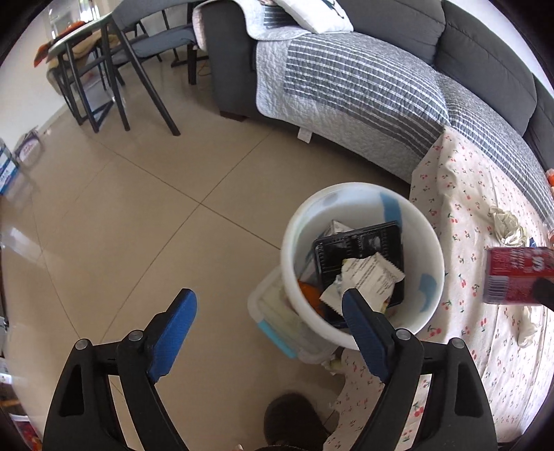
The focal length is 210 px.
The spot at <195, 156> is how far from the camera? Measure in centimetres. 67.1 cm
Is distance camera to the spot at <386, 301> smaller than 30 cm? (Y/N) Y
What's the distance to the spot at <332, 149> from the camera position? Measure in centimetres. 69.0 cm
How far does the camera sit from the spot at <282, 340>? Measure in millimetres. 314 mm
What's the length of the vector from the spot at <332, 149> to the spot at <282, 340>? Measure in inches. 25.1 in
